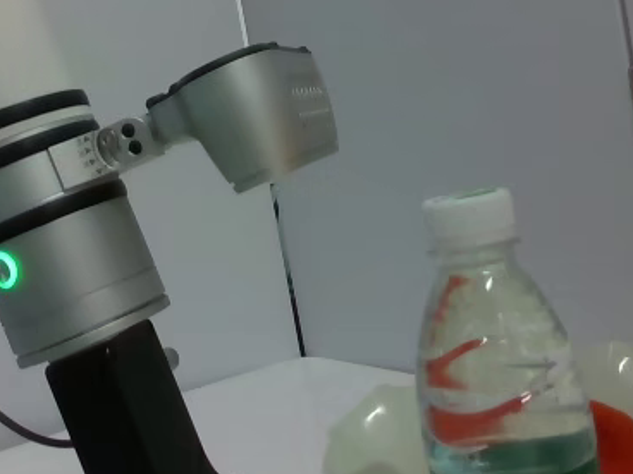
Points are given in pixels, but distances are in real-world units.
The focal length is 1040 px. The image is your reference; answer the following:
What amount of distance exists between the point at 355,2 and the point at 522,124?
18.4 cm

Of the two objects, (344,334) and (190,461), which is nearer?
(190,461)

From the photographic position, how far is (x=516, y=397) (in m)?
0.36

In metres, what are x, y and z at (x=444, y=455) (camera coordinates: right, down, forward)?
(0.044, 0.077, 0.377)

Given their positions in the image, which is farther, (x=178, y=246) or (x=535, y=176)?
(x=178, y=246)

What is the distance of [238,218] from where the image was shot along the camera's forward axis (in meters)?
0.93

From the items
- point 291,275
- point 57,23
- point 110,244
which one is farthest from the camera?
point 291,275

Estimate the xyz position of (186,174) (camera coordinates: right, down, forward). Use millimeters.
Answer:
(-113, -55, 903)

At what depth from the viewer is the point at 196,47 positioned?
90.6 centimetres

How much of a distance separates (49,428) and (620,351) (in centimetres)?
47.1

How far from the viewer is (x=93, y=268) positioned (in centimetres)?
36.2

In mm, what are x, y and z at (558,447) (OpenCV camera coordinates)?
(80, 70, 364)

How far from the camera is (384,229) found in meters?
0.83

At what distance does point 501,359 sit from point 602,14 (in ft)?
1.08

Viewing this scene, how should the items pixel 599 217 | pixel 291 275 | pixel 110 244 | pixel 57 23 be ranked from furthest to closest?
pixel 291 275, pixel 57 23, pixel 599 217, pixel 110 244

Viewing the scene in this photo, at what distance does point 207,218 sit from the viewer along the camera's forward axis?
0.91 meters

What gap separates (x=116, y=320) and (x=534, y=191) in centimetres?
39.7

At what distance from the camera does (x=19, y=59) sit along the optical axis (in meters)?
0.36

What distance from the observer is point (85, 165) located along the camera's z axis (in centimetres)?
36.4

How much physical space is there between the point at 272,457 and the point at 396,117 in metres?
0.27

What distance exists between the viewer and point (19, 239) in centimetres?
35.7

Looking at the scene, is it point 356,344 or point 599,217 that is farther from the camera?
point 356,344
